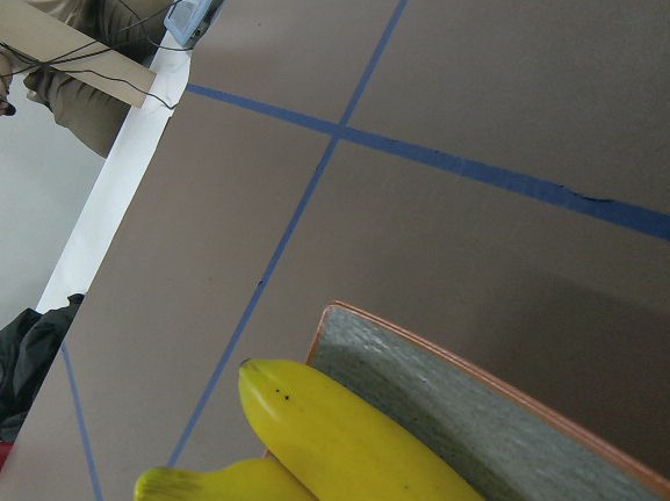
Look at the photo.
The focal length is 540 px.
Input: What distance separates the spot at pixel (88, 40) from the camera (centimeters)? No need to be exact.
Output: Close to 119 centimeters.
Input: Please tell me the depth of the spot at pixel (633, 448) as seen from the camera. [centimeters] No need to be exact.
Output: The depth is 21 centimeters.
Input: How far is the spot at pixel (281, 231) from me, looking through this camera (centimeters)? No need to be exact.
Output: Its depth is about 44 centimeters.
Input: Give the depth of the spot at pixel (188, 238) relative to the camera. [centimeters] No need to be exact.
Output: The spot at pixel (188, 238) sits about 56 centimeters away.
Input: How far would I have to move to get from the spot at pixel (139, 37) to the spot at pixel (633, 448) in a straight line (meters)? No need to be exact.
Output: roughly 1.49 meters
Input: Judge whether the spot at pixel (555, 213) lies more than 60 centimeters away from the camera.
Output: no
